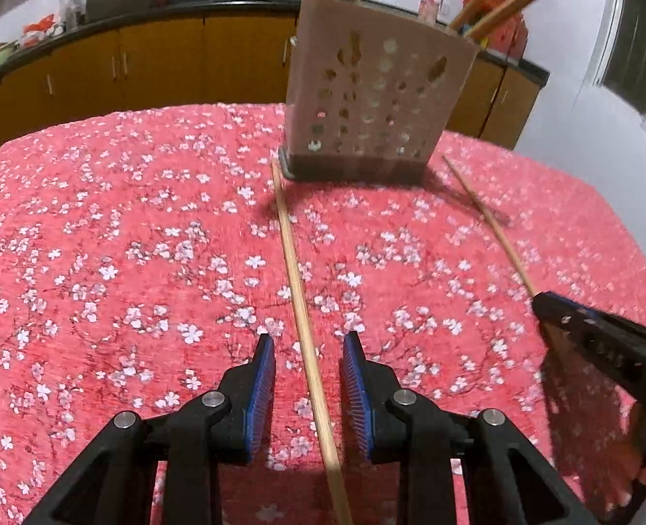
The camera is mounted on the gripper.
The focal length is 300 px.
Q1. How distant is the spot at pixel 401,444 from the spot at pixel 241,178 (centimetres)?
A1. 21 centimetres

Q2. What's the straight distance from the spot at pixel 345,30 over to the spot at pixel 265,197 (centimetres)?
A2. 13 centimetres

Q3. From this vantage point, how far off is the spot at pixel 345,30 (centimetres)?
A3. 14 centimetres

Q4. Estimate the distance from the camera to the spot at pixel 265,197. In centimetres, please.
A4. 21 centimetres

